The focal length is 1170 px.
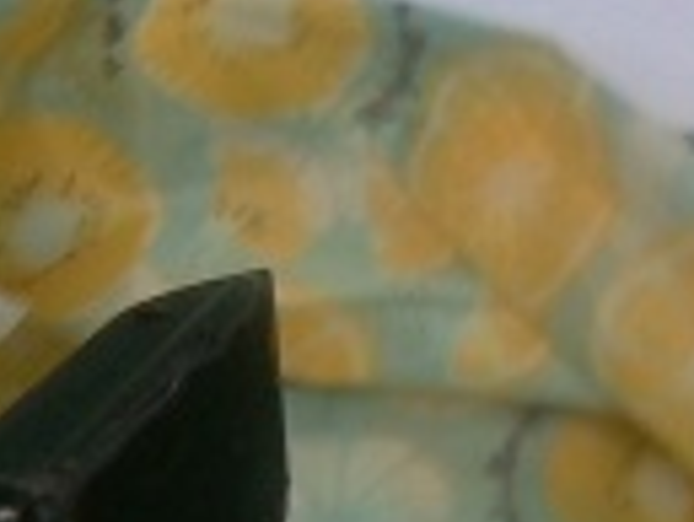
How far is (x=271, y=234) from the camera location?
247 millimetres

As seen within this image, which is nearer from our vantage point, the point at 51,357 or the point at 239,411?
the point at 239,411

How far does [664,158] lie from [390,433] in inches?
3.28

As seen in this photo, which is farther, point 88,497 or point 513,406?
point 513,406

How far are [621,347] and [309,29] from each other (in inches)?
3.38

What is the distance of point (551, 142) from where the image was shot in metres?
0.213

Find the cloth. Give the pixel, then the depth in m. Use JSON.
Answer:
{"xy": [664, 374], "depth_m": 0.192}

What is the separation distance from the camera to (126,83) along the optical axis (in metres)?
0.245

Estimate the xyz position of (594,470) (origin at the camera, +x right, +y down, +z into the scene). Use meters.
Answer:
(0.049, 0.042, 0.230)

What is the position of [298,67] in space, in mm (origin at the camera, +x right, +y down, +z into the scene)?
(-8, -38, 239)

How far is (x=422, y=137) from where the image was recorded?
0.236m

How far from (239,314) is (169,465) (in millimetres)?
14

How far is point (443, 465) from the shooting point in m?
0.235

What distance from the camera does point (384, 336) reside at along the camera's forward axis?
0.758 ft

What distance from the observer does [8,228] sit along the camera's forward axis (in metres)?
0.247

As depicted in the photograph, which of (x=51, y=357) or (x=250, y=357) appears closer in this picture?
(x=250, y=357)

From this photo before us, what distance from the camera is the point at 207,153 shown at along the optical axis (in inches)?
9.86

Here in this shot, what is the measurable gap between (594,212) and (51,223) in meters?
0.110
